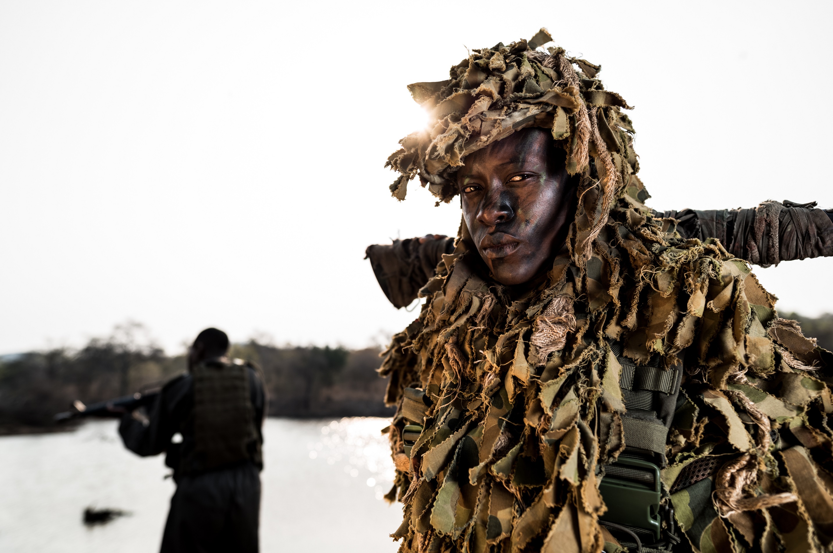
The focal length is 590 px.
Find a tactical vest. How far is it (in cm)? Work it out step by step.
Location: (222, 417)
Opposite edges: (220, 467), (224, 359)
Size in the image = √((224 - 220)² + (467 - 359)²) = 108 px
True size ≈ 41.7 cm
Distance = focal length · true size / size in the image = 590 · 41.7 / 108 = 227.8 cm
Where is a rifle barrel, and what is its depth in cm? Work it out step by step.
Location: (107, 407)
Opposite edges: (53, 417), (158, 394)
Size in the image = √((158 - 53)² + (417 - 394)²) = 107 px
True size ≈ 48.1 cm
Distance = focal length · true size / size in the image = 590 · 48.1 / 107 = 265.2 cm
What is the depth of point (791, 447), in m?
0.79
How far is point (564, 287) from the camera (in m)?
0.90
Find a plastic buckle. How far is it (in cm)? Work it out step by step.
Location: (633, 497)
Opposite edges: (618, 459), (657, 540)
Size in the image = √((657 - 618)² + (540 - 459)²) = 90 px
True size ≈ 11.7 cm
Distance = focal length · true size / size in the image = 590 · 11.7 / 90 = 76.7 cm
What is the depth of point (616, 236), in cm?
91.1
